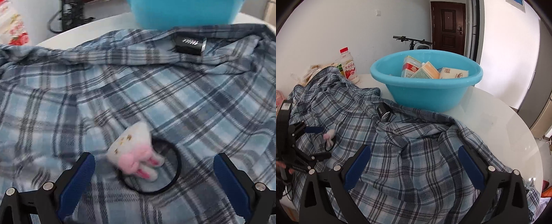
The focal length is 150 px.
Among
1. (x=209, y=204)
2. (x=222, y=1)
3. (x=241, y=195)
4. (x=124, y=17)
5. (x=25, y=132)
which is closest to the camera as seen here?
(x=241, y=195)

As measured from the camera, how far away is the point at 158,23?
234 mm

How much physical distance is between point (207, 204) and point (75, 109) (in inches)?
6.79

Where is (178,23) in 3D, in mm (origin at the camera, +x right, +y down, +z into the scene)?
(63, -144, 213)

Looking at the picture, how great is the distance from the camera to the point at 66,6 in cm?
124.4

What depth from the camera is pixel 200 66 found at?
189mm

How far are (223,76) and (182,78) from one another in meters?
0.059

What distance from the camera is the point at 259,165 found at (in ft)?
0.383

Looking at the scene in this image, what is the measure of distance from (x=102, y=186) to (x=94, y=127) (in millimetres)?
74

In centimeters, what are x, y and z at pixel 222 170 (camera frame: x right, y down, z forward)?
(5.6, 4.0, 8.8)

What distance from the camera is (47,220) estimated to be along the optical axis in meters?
0.045

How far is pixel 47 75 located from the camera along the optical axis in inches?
8.16

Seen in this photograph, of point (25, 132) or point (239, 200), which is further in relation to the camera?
point (25, 132)

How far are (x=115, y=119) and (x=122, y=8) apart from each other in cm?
293.4

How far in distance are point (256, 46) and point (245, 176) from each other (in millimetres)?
250

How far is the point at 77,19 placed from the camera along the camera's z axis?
53.07 inches

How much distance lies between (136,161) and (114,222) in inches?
2.13

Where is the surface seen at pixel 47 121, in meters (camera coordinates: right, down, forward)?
(-0.105, 0.010, 0.157)

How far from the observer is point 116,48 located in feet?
0.681

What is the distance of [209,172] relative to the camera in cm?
11.0

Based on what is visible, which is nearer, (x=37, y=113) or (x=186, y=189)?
(x=186, y=189)

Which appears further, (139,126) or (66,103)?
(66,103)

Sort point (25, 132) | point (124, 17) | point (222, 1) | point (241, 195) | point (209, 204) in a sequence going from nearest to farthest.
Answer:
point (241, 195) < point (209, 204) < point (25, 132) < point (222, 1) < point (124, 17)
